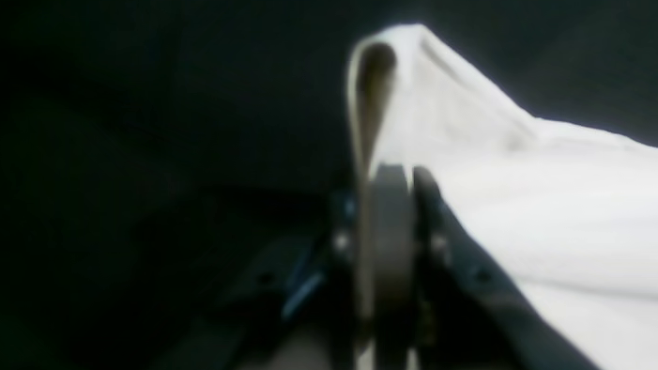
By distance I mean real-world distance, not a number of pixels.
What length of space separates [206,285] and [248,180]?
0.143 feet

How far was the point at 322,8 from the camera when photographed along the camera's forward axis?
22.6cm

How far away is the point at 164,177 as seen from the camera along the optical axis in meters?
0.204

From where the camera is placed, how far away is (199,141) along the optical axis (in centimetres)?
20.9

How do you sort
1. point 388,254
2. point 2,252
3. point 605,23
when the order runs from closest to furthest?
point 388,254 < point 2,252 < point 605,23

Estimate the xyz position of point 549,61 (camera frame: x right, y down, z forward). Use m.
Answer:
(0.110, -0.062, 0.250)

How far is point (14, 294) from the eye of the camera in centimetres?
19.0

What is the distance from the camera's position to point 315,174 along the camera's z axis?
213 mm

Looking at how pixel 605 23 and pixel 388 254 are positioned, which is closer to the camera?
pixel 388 254

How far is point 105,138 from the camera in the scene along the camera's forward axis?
203 mm

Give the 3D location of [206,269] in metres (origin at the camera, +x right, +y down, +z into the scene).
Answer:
(-0.046, 0.033, 0.199)

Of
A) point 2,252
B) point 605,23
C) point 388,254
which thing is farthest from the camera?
point 605,23

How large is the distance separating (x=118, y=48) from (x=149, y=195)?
5.9 cm

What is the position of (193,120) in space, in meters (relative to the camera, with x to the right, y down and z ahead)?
(-0.052, -0.025, 0.209)

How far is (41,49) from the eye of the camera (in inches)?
8.10

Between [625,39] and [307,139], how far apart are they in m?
0.180

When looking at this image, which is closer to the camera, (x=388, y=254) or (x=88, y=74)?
(x=388, y=254)

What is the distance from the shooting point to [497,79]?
0.798 ft

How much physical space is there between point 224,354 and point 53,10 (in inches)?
7.43

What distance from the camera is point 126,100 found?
207mm

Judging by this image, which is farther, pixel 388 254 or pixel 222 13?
pixel 222 13

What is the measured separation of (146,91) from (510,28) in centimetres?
16.8

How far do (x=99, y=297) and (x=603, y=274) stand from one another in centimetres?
19.9
